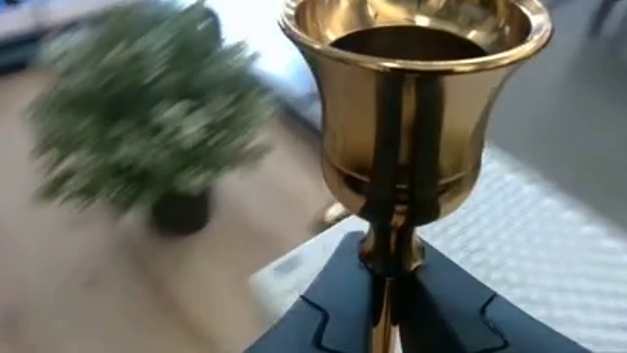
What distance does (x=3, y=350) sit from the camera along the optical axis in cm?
40.0

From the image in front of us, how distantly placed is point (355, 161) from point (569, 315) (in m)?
0.263

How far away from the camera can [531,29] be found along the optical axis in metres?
0.076

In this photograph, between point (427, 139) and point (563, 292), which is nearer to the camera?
point (427, 139)

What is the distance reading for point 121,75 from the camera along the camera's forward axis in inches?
13.67

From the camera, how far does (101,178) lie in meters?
0.364

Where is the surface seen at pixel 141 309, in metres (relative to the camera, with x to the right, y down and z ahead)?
(-0.146, 0.113, 0.432)

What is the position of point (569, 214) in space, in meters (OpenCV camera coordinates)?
(0.184, 0.027, 0.345)

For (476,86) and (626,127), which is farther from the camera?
(626,127)

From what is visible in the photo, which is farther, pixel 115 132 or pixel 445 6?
pixel 115 132

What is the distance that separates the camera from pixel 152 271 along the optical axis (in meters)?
0.461

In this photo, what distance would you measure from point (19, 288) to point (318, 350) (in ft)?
1.518

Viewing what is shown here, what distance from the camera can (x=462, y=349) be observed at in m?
0.063

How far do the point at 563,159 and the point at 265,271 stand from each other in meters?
2.074

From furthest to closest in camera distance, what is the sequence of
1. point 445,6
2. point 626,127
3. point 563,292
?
point 626,127
point 563,292
point 445,6

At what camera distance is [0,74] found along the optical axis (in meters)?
0.666

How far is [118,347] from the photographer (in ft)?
1.331

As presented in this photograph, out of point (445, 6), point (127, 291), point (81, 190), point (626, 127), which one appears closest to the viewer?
point (445, 6)

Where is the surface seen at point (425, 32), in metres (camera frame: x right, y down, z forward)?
(0.022, -0.028, 0.094)

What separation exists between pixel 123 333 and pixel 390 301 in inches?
14.70

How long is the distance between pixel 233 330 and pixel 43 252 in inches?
7.73

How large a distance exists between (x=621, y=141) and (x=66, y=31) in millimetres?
2263

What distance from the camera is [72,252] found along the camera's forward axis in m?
0.472
